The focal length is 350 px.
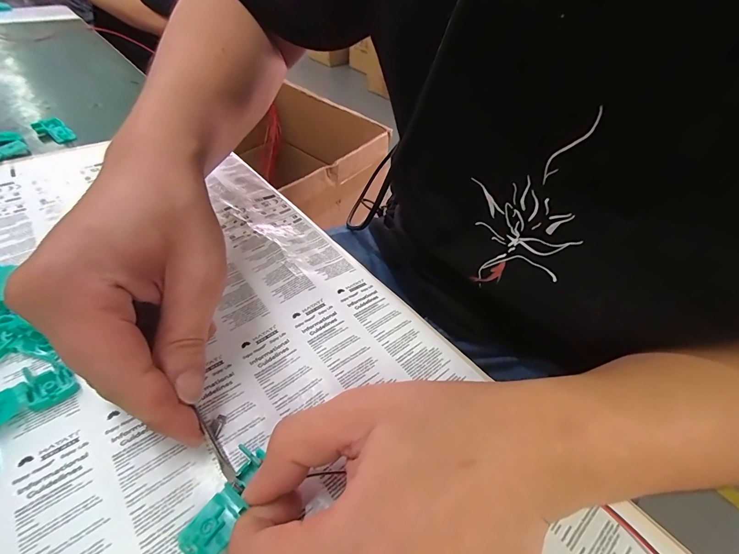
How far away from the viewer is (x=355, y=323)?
22.4 centimetres

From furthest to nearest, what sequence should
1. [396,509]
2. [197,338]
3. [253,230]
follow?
[253,230], [197,338], [396,509]

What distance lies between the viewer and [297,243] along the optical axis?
273mm

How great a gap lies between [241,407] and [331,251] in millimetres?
132

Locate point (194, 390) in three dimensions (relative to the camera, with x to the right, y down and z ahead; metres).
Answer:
(-0.079, 0.051, 0.157)

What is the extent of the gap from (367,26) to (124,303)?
29.0 centimetres

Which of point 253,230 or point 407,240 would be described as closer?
point 253,230

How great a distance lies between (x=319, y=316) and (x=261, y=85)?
7.71 inches

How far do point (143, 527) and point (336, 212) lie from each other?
26.44 inches

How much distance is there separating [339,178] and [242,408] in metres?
0.61

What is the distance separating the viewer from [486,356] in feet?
0.94

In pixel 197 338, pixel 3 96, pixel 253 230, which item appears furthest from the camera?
pixel 3 96

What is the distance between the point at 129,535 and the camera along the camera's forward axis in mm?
142

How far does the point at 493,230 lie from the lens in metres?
0.24

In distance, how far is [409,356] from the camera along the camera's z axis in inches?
8.27

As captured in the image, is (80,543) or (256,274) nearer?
(80,543)

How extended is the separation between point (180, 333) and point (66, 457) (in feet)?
0.26

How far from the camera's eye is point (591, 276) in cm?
23.6

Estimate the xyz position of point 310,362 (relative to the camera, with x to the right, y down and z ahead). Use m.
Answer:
(-0.034, 0.050, 0.202)

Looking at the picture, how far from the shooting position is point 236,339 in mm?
211

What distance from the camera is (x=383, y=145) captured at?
791 mm

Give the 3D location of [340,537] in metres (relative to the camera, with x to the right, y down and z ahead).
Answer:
(-0.008, 0.077, 0.103)

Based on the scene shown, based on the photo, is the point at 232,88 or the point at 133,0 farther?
the point at 133,0
